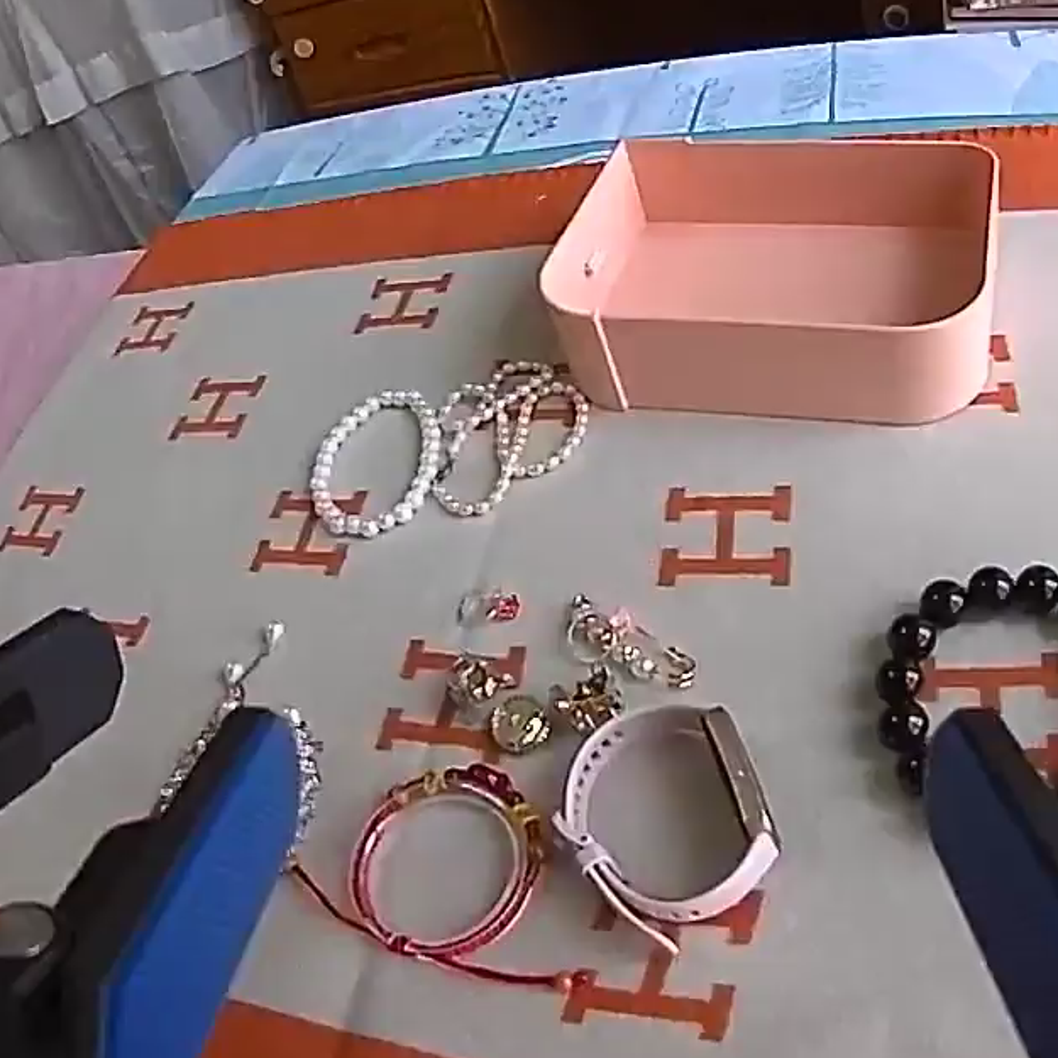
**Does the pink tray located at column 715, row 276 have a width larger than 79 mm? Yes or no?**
Yes

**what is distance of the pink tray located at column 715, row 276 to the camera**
About 46.2 cm from the camera.

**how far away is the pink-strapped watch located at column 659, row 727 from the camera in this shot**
Roughly 30.8 cm.

